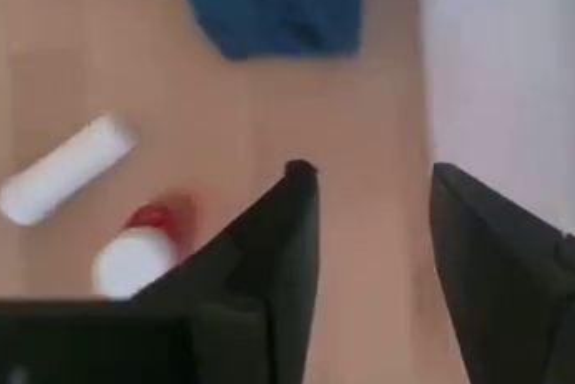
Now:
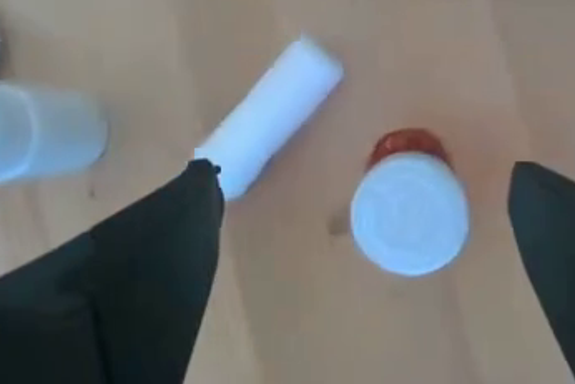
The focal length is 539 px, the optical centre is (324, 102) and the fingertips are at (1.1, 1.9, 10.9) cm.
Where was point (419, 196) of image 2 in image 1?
[144, 263]
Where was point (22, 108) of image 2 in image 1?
out of view
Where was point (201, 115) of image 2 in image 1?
[13, 155]
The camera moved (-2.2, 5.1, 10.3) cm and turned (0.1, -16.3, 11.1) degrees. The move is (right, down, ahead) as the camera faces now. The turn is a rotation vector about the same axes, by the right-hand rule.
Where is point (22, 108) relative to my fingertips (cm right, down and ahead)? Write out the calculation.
Match in image 1: out of view, so can't triangulate
Estimated depth ≈ 21.1 cm
Right of the camera ≈ -12.0 cm
Down from the camera ≈ 0.2 cm
Offset = (right, down, depth) − fingertips = (-12.0, 0.2, 21.1) − (1.1, 1.9, 10.9) = (-13.1, -1.7, 10.2) cm
Between the fingers? no
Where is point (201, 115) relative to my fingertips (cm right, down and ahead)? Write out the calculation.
Match in image 1: (13, 155)
Lens distortion: small
Without the rotation = (13, 155) rotated by (-0.1, 16.3, -11.1) degrees = (206, 189)
Parallax in y = 189 − 115 = 74 px
Pixels from centre = 189 − 102 = 87 px
Depth = (focal length × move down − pixels from centre × move ahead) / parallax = (539 × 5.1 − 87 × 10.3) / 74 = (2748.9 − 896.1) / 74 = 1852.8 / 74 = 25.0 cm
Right of the camera = (x − centre x) × depth / focal length = (201 − 324) × 25.0 / 539 = -5.7 cm
Down from the camera = (y − centre y) × depth / focal length = (115 − 102) × 25.0 / 539 = 0.6 cm
Offset = (right, down, depth) − fingertips = (-5.7, 0.6, 25.0) − (1.1, 1.9, 10.9) = (-6.8, -1.3, 14.1) cm
Between the fingers? no
